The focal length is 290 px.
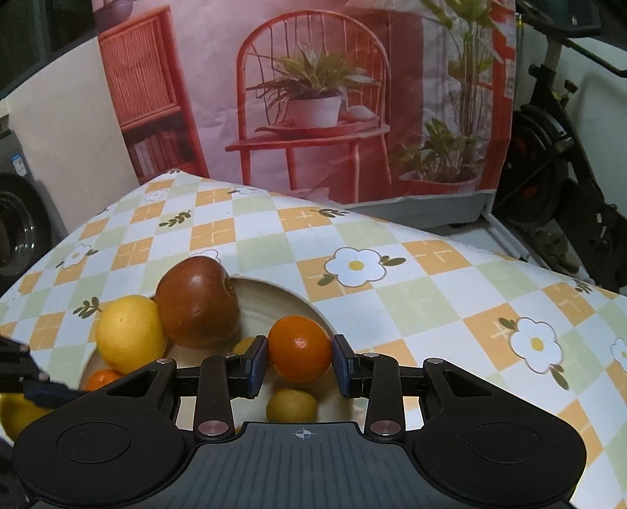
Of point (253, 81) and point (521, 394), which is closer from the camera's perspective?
point (521, 394)

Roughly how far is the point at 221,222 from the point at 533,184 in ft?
3.577

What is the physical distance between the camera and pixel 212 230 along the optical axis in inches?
13.33

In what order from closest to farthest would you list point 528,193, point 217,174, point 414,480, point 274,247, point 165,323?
point 414,480 → point 165,323 → point 274,247 → point 217,174 → point 528,193

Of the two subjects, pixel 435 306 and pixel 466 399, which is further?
pixel 435 306

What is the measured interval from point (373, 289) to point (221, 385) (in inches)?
7.23

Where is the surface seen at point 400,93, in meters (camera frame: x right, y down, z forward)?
(0.279, -0.505, 0.669)

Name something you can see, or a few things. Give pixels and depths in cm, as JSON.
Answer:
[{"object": "checked tablecloth", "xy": [392, 297], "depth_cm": 23.3}, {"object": "backdrop", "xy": [313, 98], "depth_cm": 65.8}]

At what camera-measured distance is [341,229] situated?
1.032 ft

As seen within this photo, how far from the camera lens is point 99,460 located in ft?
0.120

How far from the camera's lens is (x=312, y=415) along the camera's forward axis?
0.145 m

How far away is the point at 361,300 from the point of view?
0.767ft

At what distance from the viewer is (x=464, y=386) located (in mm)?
72

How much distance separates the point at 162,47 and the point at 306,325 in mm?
743

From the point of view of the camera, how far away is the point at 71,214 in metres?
0.975

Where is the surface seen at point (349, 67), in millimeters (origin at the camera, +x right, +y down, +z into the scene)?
(126, -531, 610)

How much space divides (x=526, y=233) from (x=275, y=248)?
1151 millimetres

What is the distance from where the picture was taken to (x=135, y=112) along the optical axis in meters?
0.576
